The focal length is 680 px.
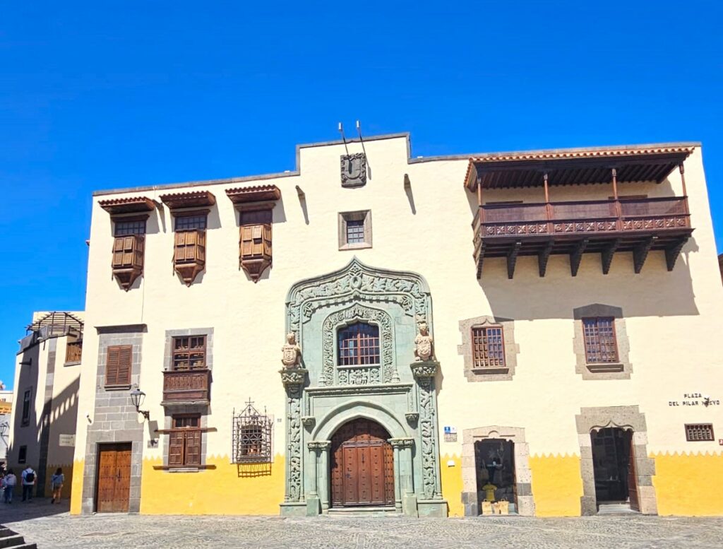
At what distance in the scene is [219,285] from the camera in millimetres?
22781

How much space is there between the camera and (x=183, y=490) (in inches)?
843

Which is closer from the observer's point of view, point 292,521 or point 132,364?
point 292,521

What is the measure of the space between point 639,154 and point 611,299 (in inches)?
173

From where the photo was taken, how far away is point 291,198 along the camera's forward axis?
22984mm

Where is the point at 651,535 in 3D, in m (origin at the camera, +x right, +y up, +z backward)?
(6.69, -6.01, -15.73)

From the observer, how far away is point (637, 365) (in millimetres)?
20156

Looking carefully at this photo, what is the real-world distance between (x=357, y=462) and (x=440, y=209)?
836 cm

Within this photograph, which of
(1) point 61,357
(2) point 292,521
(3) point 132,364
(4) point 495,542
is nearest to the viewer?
(4) point 495,542

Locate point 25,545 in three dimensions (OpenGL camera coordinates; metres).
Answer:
(-6.27, -5.05, -12.73)

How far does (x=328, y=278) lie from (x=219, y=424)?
19.0 ft

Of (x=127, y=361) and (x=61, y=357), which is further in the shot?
(x=61, y=357)

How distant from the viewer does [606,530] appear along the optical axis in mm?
16609

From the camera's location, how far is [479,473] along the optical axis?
2264 cm

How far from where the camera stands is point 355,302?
2188 centimetres

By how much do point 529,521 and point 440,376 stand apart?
4773 millimetres

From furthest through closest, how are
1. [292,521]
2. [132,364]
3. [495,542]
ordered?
[132,364] > [292,521] > [495,542]

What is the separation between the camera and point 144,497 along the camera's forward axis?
21.6 meters

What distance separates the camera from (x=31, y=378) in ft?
106

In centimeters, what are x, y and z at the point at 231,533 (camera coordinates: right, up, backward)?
(-323, -643, -1692)

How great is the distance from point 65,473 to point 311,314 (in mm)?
14725

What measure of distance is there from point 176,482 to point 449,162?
13427mm

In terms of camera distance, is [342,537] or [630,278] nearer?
[342,537]
